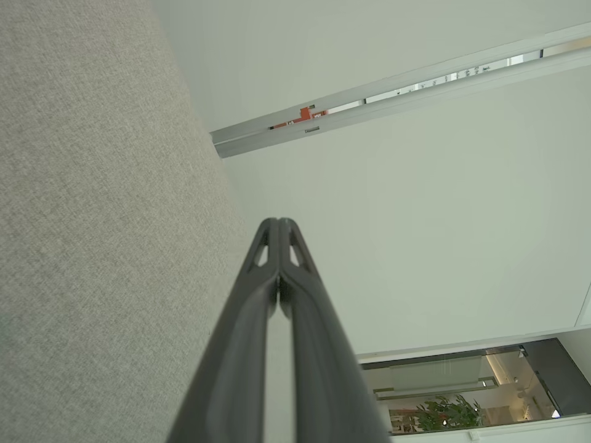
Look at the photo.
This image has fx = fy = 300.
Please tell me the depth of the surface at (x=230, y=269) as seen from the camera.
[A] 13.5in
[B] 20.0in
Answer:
[A] 13.5in
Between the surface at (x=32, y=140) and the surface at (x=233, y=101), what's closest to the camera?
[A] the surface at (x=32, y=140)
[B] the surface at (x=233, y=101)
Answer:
[A] the surface at (x=32, y=140)
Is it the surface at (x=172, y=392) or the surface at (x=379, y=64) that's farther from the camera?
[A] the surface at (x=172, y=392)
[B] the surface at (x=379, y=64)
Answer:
[B] the surface at (x=379, y=64)
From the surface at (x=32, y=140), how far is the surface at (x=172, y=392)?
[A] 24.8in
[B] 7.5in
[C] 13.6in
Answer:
[B] 7.5in
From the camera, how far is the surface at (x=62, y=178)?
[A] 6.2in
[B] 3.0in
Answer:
[A] 6.2in
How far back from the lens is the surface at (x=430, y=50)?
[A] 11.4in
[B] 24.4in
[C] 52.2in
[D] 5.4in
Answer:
[B] 24.4in
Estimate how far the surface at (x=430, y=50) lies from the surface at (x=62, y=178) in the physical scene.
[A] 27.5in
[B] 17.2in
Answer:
[A] 27.5in
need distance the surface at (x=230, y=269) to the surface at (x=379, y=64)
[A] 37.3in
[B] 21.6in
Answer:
[B] 21.6in
